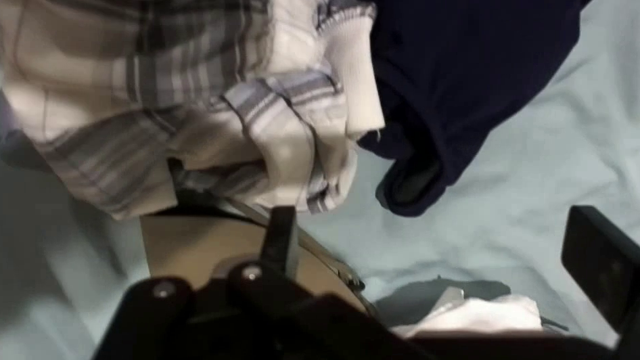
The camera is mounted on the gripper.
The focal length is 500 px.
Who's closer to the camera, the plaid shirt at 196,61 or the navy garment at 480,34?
The plaid shirt
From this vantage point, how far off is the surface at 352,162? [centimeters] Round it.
Roughly 35 cm
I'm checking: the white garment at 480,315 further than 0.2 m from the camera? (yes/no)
Yes
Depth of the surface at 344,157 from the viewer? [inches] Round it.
Roughly 13 in
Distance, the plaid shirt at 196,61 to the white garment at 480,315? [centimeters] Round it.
Roughly 26 cm
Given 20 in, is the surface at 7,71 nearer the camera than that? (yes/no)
Yes
